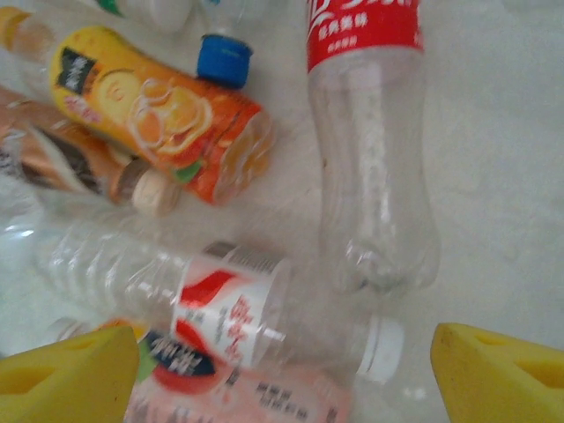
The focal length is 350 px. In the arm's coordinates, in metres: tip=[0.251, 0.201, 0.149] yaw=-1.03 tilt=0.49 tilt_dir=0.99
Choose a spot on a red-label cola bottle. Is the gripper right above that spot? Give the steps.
Red-label cola bottle: pixel (370, 133)
Where the gripper would land: (322, 273)
Error right in the picture: about 0.025 m
Error up in the picture: about 0.070 m
Picture right, in the arm's axes = (cos(yaw), sin(yaw)) = (cos(-1.03), sin(-1.03)) = (0.515, -0.857)
Picture up, in the arm's axes = (-sin(yaw), cos(yaw)) = (0.857, 0.515)
Move = error right * picture right + error up * picture up = 0.025 * (0.515, -0.857) + 0.070 * (0.857, 0.515) = (0.073, 0.015) m
Target = tip + move = (0.251, 0.201) + (0.073, 0.015) = (0.324, 0.216) m
Length of the move = sqrt(0.073^2 + 0.015^2) = 0.075 m
Lined up (within 0.02 m)? 0.075 >= 0.02, so no
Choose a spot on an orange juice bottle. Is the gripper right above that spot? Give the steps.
Orange juice bottle: pixel (159, 115)
Where the gripper would land: (322, 273)
Error right in the picture: about -0.083 m
Error up in the picture: about 0.086 m
Picture right, in the arm's axes = (cos(yaw), sin(yaw)) = (cos(-1.03), sin(-1.03)) = (0.515, -0.857)
Picture up, in the arm's axes = (-sin(yaw), cos(yaw)) = (0.857, 0.515)
Move = error right * picture right + error up * picture up = -0.083 * (0.515, -0.857) + 0.086 * (0.857, 0.515) = (0.031, 0.115) m
Target = tip + move = (0.251, 0.201) + (0.031, 0.115) = (0.282, 0.316) m
Length of the move = sqrt(0.031^2 + 0.115^2) = 0.119 m
Lined up (within 0.02 m)? 0.119 >= 0.02, so no
